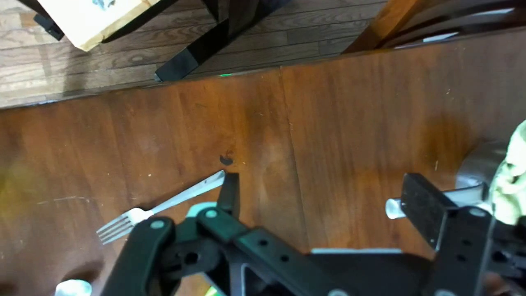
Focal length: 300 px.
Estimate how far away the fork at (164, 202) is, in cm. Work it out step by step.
Real size ≈ 19.7 cm
Endpoints: (98, 237), (225, 172)
Size in the image = √((225 - 98)² + (237 - 172)²) = 143 px
Depth = focal length × real size / size in the image = 300 × 19.7 / 143 = 41.3 cm
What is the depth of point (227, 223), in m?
0.109
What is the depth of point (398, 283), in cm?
8.3
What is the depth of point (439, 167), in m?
0.469
